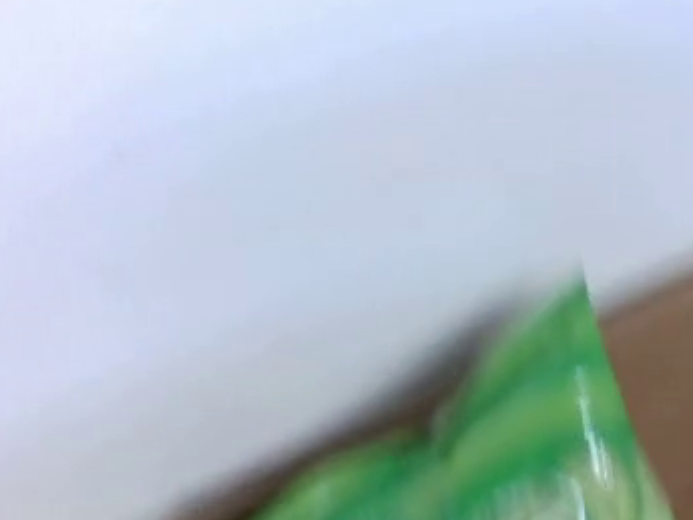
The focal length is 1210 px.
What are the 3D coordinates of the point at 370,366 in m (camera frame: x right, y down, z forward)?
(0.007, 0.031, 0.356)

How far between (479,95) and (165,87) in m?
0.083

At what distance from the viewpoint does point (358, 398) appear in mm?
363

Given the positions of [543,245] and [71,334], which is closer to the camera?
[71,334]

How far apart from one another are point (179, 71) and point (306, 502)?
0.128m

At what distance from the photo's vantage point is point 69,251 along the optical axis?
27.2cm

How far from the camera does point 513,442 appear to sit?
1.062 ft

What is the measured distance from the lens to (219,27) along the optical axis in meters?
0.248

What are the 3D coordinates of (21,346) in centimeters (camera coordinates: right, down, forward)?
(-7.4, 2.0, 28.6)

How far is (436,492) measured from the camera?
321 millimetres

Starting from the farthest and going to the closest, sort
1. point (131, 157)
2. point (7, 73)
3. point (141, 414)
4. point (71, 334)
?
point (141, 414) > point (71, 334) > point (131, 157) > point (7, 73)

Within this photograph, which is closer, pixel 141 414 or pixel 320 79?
pixel 320 79

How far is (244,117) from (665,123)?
5.41 inches

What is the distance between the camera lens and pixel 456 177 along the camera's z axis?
315 millimetres

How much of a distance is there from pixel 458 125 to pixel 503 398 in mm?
78

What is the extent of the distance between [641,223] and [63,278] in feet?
0.599

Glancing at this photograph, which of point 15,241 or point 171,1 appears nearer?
point 171,1

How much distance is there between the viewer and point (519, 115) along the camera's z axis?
0.309 meters

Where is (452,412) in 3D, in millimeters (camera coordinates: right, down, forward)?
(30, 43, 344)

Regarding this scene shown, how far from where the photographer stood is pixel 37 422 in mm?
307

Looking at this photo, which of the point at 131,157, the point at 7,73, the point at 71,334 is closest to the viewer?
the point at 7,73

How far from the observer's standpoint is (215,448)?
34.7 centimetres

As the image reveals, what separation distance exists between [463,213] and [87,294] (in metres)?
0.102
